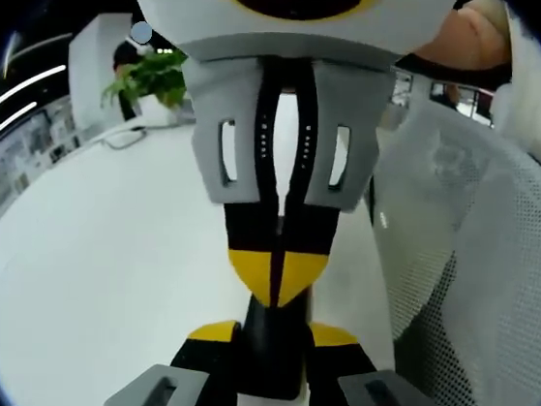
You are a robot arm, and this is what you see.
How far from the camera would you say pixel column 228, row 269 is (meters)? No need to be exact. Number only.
0.16

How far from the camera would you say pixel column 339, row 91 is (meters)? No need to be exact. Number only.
0.07

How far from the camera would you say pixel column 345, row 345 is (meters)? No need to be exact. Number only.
0.07

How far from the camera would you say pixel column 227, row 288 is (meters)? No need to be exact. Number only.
0.15

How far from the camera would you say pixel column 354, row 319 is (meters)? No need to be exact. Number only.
0.12

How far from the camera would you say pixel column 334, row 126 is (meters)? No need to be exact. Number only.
0.07

